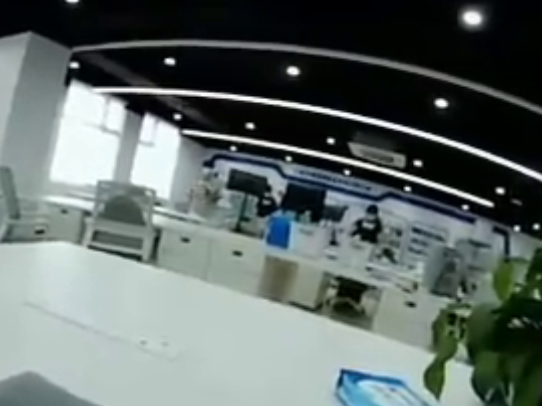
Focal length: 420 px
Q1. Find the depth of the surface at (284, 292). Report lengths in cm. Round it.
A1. 344 centimeters.

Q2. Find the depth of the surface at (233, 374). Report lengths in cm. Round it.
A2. 54 centimeters.

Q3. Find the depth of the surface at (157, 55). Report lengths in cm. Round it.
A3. 481 centimeters.

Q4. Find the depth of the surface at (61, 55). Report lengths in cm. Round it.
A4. 408 centimeters.

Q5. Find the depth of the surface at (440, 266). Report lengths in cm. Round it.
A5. 328 centimeters.

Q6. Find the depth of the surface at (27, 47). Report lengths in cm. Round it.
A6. 360 centimeters.

